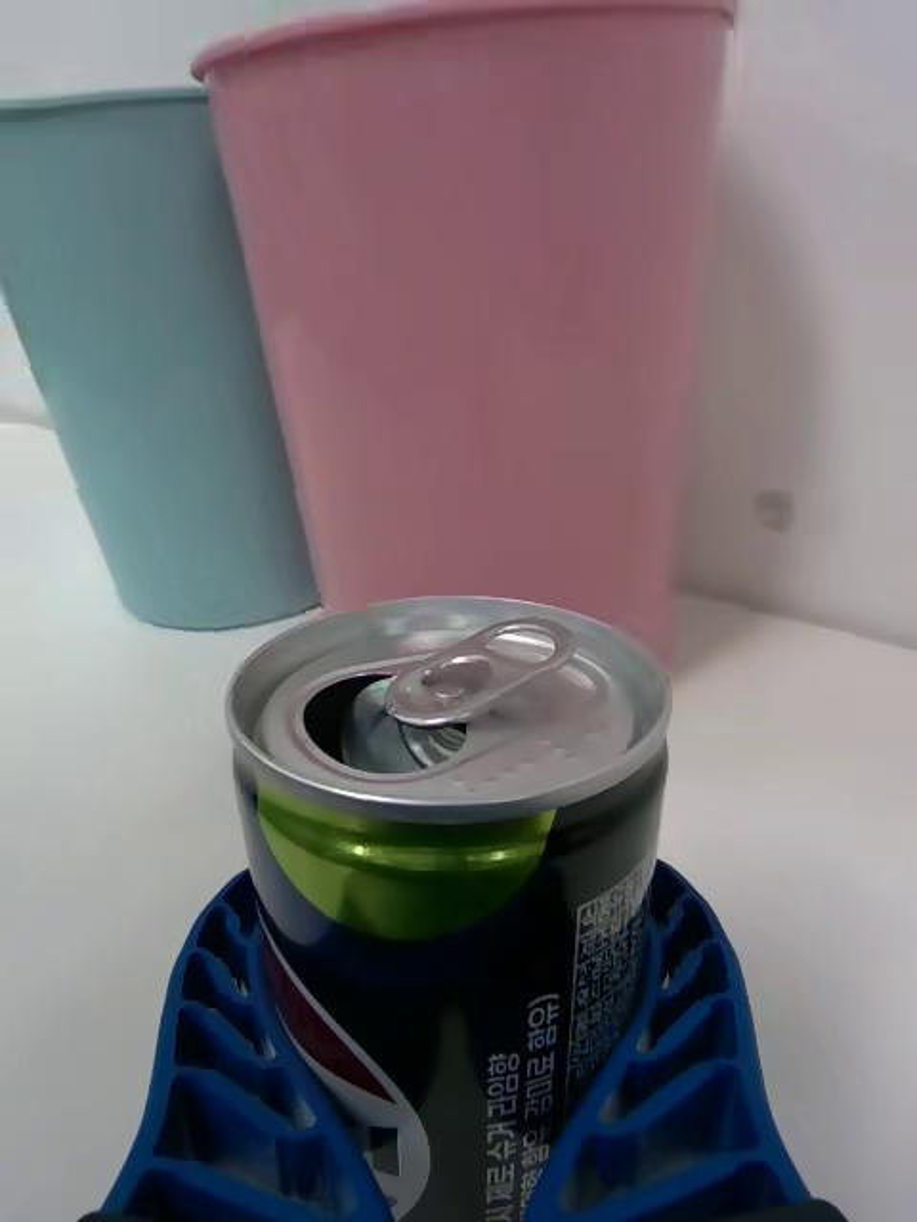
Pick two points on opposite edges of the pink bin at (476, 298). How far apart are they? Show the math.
Real size ≈ 13.9 cm
Edges: (252, 282), (693, 327)
Size in the image = √((693 − 252)² + (327 − 282)²) = 443 px
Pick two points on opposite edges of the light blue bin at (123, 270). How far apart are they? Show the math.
Real size ≈ 21.8 cm
Edges: (82, 98), (201, 627)
Size in the image = √((201 − 82)² + (627 − 98)²) = 542 px
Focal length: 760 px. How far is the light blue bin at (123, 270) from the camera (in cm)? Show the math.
Distance from the camera = focal length × real size ÷ size in the image = 760 × 21.8 ÷ 542 = 30.6 cm
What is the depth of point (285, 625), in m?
0.374
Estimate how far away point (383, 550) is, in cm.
25.2
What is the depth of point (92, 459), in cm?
33.7
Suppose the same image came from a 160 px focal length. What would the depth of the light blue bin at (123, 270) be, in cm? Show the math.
Distance from the camera = focal length × real size ÷ size in the image = 160 × 21.8 ÷ 542 = 6.4 cm
